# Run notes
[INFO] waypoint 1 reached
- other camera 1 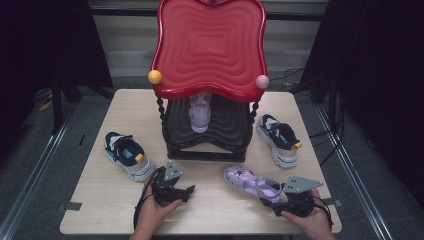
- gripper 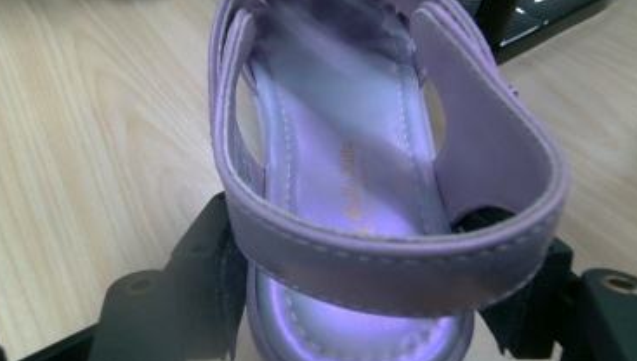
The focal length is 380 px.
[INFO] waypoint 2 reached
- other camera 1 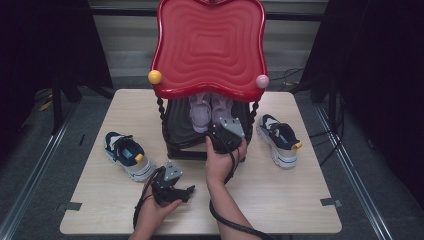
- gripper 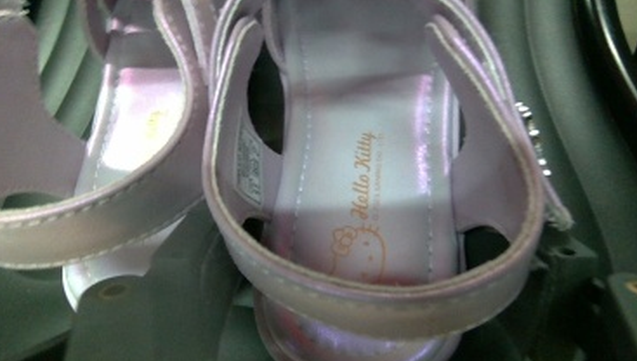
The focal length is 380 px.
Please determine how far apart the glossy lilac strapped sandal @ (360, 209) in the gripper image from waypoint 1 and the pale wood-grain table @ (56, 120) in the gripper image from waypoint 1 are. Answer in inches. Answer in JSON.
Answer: {"answer_in": 6.2}
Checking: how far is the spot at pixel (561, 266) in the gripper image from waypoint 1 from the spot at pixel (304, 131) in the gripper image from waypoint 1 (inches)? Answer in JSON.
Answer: {"answer_in": 3.4}
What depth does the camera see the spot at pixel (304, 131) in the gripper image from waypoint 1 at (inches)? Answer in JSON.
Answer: {"answer_in": 5.2}
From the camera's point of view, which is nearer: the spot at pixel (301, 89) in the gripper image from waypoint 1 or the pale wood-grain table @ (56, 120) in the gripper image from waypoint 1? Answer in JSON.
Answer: {"answer": "spot at pixel (301, 89) in the gripper image from waypoint 1"}
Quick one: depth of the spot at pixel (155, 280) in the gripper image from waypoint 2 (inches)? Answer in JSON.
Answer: {"answer_in": 2.5}
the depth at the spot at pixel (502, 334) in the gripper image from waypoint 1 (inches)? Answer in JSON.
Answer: {"answer_in": 3.1}
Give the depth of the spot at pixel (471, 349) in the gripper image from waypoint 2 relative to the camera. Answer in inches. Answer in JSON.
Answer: {"answer_in": 3.5}
